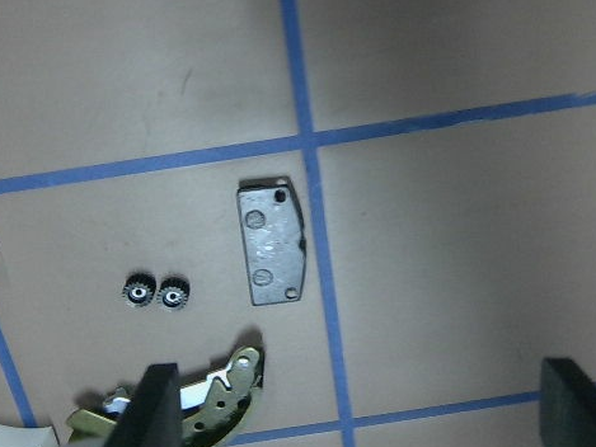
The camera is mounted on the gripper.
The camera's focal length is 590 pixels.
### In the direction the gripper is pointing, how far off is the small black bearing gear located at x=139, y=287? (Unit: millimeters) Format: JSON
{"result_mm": 243}

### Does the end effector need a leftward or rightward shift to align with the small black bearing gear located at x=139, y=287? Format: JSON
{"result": "left"}

